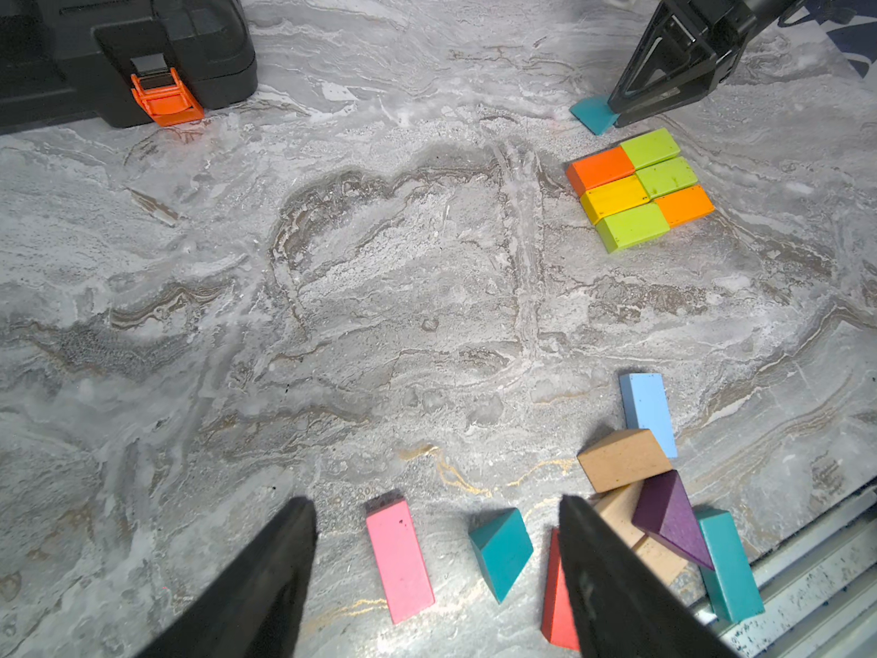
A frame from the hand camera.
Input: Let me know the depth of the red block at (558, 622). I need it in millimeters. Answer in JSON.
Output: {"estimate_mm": 243}
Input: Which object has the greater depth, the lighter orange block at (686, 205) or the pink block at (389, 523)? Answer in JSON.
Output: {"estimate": "lighter orange block"}
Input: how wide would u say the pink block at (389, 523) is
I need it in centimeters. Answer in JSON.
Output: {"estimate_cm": 2.9}
